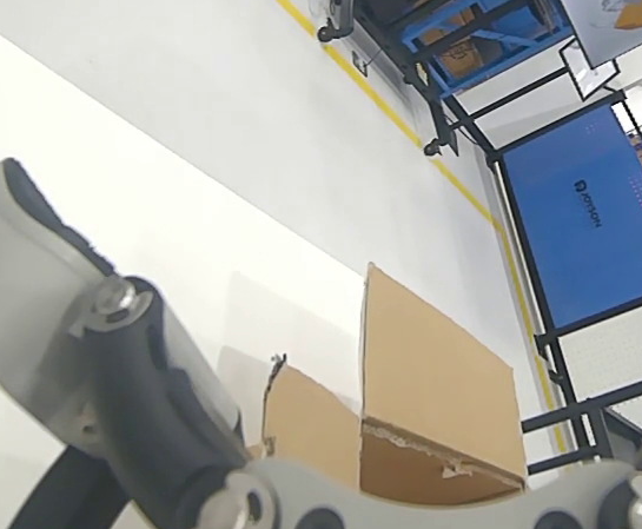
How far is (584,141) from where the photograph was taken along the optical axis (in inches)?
141.55

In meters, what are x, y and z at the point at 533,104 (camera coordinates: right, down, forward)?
(1.464, -1.091, 3.682)

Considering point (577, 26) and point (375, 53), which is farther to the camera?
point (375, 53)

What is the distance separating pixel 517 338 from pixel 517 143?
5.130 feet

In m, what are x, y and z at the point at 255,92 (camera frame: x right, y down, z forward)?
(-0.232, -0.577, 1.928)

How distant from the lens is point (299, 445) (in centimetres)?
33.2

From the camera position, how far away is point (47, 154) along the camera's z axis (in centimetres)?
48.0

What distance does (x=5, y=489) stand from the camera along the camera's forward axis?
0.393 m

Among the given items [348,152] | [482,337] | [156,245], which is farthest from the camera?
[482,337]

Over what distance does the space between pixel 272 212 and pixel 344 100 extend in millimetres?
890

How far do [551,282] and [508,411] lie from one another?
119.26 inches

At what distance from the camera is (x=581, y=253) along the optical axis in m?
3.344

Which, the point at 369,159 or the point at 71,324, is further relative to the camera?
the point at 369,159

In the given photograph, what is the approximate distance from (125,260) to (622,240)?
10.918 ft

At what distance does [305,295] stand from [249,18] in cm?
168.2

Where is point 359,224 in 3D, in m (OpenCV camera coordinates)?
(0.144, -0.148, 2.192)

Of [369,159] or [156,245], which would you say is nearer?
[156,245]

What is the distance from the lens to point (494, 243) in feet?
11.154

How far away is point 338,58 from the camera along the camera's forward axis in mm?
2543

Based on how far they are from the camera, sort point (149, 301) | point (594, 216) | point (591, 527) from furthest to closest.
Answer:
point (594, 216), point (149, 301), point (591, 527)

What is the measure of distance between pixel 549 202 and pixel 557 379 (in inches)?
45.30

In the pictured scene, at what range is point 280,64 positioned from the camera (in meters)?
2.125

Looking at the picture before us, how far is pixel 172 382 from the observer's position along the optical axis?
84 millimetres
